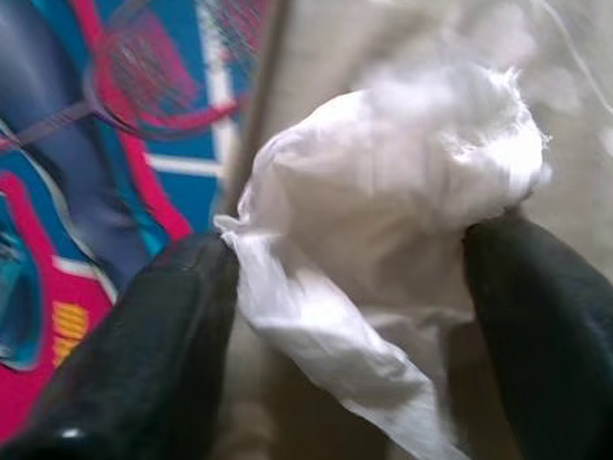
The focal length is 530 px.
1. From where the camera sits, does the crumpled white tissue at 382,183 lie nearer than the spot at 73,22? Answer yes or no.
yes
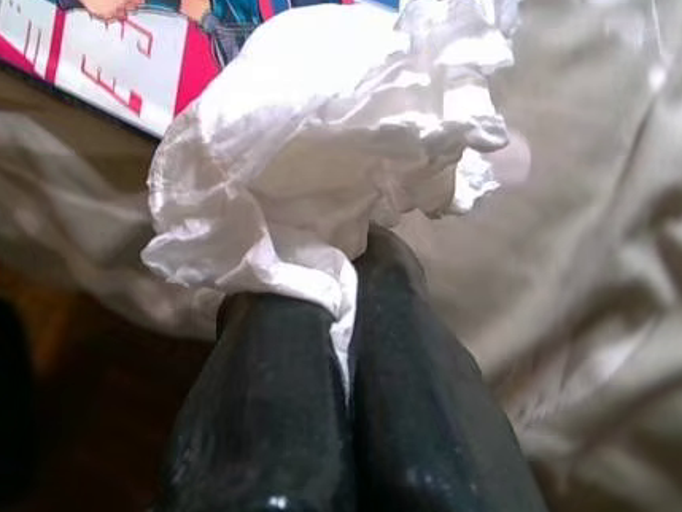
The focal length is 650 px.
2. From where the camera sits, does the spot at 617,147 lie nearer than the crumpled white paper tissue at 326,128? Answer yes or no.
no
